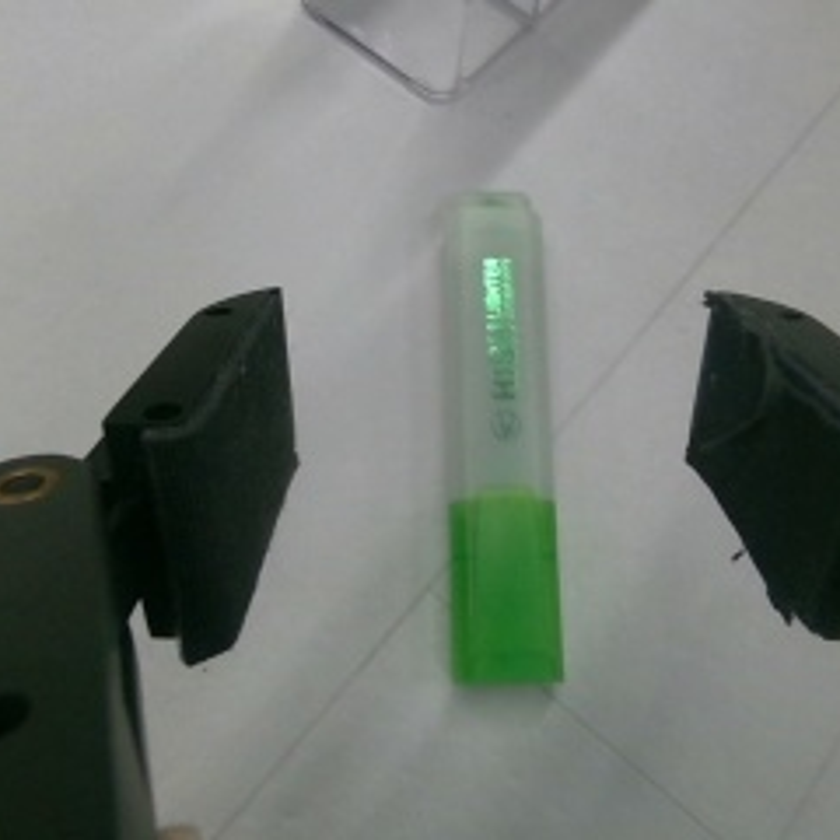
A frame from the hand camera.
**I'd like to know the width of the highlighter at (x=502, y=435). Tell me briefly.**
The highlighter at (x=502, y=435) is approximately 0.024 meters in width.

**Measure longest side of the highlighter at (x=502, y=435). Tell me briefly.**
Measured end to end, the highlighter at (x=502, y=435) is approximately 0.118 meters.

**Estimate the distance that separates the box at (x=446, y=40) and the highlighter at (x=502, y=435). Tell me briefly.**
The box at (x=446, y=40) and the highlighter at (x=502, y=435) sit about 0.127 meters from each other.

